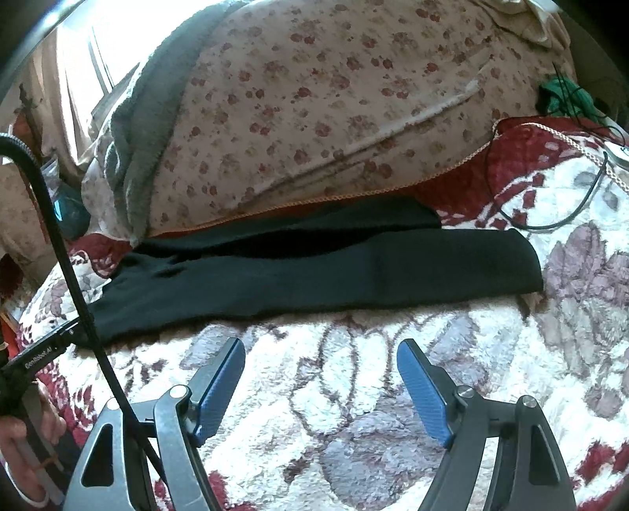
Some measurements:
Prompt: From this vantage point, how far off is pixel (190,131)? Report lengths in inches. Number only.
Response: 16.8

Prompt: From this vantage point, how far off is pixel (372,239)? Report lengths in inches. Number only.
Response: 9.3

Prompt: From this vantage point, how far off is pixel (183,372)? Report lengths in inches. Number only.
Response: 7.2

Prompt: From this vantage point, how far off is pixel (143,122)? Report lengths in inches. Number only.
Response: 16.0

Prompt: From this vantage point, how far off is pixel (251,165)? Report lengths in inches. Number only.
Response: 16.0

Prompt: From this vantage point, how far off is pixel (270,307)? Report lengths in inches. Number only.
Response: 7.9

